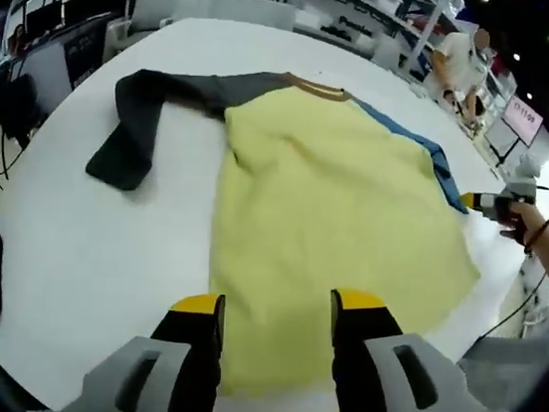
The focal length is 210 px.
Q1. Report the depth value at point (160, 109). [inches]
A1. Around 8.1in.

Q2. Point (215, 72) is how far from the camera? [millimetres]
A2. It's about 293mm away.

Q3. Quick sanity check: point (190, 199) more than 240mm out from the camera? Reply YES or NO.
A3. NO.

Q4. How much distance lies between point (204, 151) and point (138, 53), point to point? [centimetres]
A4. Somewhere around 38.7cm.

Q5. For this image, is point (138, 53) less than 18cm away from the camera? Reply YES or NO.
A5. NO.

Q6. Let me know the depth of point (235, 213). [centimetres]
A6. The depth is 16.2cm.

